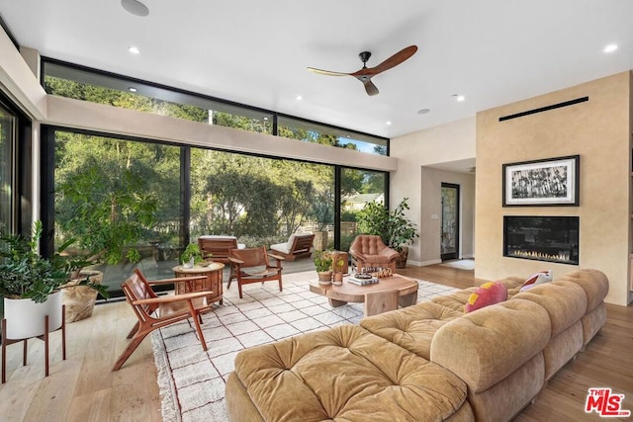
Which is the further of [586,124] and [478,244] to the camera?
[478,244]

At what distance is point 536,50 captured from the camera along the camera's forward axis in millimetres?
3260

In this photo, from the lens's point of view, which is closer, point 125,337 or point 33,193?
point 125,337

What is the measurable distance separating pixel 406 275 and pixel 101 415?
5035 mm

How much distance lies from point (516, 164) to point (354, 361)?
15.8 ft

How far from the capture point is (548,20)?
8.95 feet

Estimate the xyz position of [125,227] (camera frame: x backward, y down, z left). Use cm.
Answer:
(-321, 19, 220)

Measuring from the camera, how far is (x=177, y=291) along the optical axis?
3268mm

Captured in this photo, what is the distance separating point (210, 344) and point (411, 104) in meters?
4.74

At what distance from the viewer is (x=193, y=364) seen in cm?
227

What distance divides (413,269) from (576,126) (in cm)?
373

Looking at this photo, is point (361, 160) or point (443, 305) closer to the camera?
point (443, 305)

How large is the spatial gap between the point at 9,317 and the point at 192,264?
63.8 inches

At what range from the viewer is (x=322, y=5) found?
8.45 feet

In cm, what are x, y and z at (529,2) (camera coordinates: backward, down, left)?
(-250, -187, -191)

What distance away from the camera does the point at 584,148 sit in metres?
4.05

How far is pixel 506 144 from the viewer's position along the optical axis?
15.9 feet

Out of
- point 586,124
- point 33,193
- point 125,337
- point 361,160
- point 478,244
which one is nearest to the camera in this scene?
point 125,337

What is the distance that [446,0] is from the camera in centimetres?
249

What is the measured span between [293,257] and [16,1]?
4.68 m

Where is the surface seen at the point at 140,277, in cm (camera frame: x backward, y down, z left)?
(-271, 65, 171)

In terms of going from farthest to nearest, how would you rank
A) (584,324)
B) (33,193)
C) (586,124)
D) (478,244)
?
(478,244) > (586,124) > (33,193) > (584,324)

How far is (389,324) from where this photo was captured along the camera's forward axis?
76.2 inches
